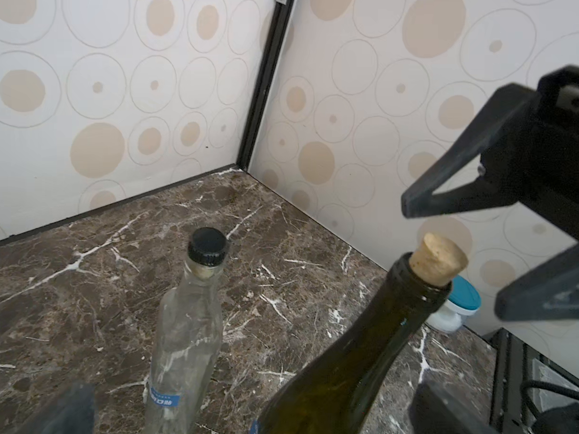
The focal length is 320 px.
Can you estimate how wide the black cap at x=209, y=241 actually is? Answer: 27 mm
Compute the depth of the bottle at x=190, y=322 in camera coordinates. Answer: 254 mm
